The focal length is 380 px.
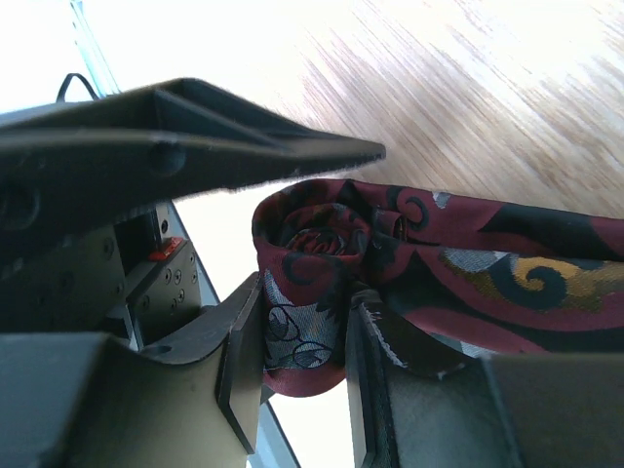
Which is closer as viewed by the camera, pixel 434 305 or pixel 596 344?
pixel 596 344

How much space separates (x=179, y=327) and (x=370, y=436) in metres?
0.10

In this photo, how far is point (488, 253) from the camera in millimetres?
100

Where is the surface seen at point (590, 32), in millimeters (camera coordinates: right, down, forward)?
(64, -46, 87)

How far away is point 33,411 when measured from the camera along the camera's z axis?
0.03m

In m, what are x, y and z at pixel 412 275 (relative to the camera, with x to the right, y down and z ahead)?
(0.030, 0.013, 0.115)

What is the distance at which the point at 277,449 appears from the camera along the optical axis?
0.31m

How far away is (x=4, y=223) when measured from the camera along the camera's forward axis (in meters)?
0.07

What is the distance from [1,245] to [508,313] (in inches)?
4.54

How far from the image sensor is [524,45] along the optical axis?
0.10 m

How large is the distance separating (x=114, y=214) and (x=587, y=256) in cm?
11.2

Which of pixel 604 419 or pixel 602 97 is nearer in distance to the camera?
pixel 604 419

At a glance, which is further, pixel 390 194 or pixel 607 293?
pixel 390 194

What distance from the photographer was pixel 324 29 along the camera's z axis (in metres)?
0.16

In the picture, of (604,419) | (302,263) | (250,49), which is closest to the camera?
(604,419)

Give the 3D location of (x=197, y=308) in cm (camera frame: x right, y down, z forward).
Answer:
(-5.4, 3.5, 17.6)

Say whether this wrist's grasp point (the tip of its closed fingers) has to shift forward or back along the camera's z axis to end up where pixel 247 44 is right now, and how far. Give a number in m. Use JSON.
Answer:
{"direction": "forward", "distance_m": 0.057}

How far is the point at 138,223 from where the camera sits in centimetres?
13.9

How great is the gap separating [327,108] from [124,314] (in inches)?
4.47

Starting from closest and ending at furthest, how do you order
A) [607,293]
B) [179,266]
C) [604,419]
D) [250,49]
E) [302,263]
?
[604,419] → [607,293] → [302,263] → [179,266] → [250,49]

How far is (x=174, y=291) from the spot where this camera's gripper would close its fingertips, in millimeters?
53

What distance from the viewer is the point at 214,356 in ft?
0.22

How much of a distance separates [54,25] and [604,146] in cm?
73.3

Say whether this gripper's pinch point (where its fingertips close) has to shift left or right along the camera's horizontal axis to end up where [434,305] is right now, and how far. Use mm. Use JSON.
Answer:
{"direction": "right", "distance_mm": 39}

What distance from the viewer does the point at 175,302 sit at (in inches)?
6.02

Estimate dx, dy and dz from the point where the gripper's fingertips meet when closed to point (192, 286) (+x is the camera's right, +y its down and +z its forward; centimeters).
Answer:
(-5.1, 0.5, 2.0)

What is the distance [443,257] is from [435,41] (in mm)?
68
